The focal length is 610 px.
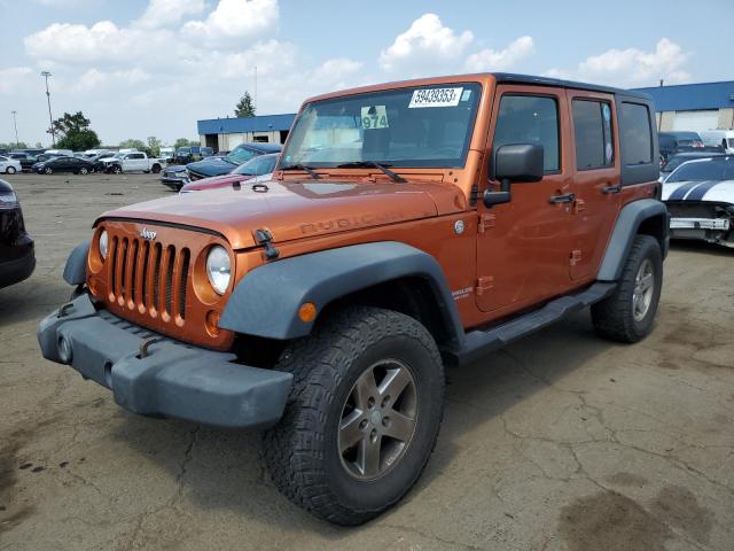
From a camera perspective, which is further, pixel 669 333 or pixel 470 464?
pixel 669 333

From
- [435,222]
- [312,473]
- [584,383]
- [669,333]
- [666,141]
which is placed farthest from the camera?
[666,141]

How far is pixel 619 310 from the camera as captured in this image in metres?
4.56

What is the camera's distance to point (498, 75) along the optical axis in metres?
3.27

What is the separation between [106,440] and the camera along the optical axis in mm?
3248

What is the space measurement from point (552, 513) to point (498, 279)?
1.23 metres

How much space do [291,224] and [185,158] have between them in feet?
153

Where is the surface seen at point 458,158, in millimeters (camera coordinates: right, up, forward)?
(471, 602, 3131)

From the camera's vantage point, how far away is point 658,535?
7.99ft

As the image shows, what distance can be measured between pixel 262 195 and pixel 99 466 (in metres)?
1.56

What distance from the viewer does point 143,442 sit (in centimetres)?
322

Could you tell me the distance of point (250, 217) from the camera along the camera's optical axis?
2.41 m

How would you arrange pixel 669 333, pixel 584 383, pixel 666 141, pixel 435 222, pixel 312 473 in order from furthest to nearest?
pixel 666 141 → pixel 669 333 → pixel 584 383 → pixel 435 222 → pixel 312 473

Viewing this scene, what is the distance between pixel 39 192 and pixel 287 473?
961 inches

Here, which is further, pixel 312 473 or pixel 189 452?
pixel 189 452

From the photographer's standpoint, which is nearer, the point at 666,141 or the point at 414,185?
the point at 414,185

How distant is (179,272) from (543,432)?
2133 mm

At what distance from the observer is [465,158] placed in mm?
3109

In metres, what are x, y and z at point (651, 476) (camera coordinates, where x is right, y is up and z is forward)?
(1.35, -0.95, 2.87)

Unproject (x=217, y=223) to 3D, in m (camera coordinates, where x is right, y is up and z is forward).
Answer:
(-0.58, 0.20, 2.36)

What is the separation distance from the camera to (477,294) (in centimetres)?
318

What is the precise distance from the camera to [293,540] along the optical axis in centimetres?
244

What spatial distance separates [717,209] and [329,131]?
7.10m
